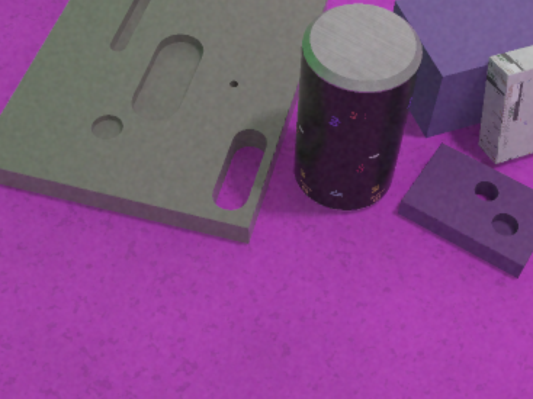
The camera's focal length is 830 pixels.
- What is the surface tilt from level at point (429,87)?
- 90 degrees
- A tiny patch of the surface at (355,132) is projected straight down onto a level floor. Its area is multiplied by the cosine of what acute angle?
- 90 degrees
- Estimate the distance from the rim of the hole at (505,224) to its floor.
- 0.01 metres
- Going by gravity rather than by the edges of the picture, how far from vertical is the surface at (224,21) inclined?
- 90 degrees
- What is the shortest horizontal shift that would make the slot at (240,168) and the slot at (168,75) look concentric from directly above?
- 0.09 metres
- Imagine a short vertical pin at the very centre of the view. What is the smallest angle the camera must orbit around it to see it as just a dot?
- 34 degrees
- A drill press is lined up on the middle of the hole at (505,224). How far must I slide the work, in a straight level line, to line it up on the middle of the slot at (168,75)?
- 0.25 metres
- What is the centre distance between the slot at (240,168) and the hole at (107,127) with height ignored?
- 0.09 metres
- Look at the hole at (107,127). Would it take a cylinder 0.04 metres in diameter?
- no
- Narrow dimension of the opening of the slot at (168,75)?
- 0.03 metres
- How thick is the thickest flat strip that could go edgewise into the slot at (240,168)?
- 0.02 metres
